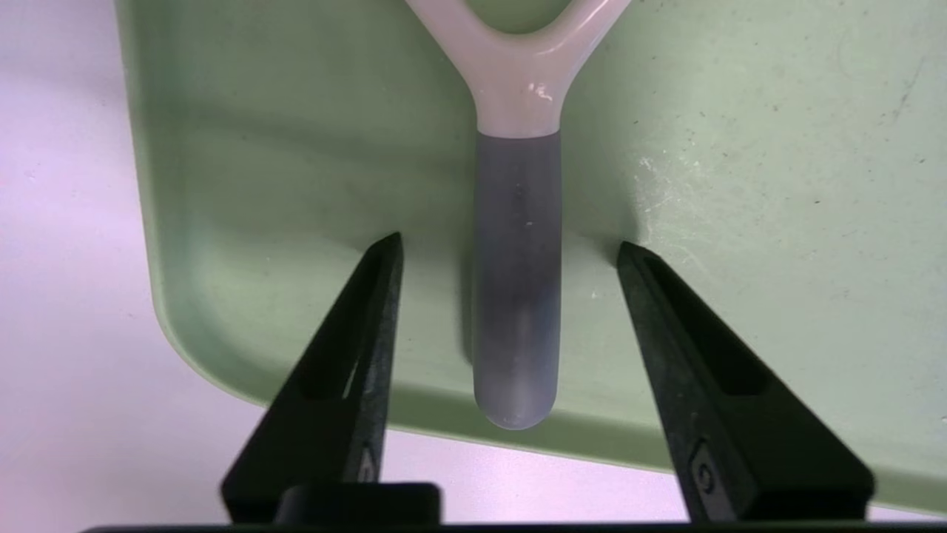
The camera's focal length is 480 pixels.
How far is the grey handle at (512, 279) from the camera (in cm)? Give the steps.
Real size ≈ 2.1 cm
Edges: (473, 279), (560, 281)
Apparent size = sqrt((560 - 473)^2 + (281 - 279)^2) = 87 px
Depth = focal length * real size / apparent size = 480 * 2.1 / 87 = 11.6 cm
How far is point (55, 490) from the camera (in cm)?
17.9
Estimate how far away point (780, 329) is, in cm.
14.1
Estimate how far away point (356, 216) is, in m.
0.12
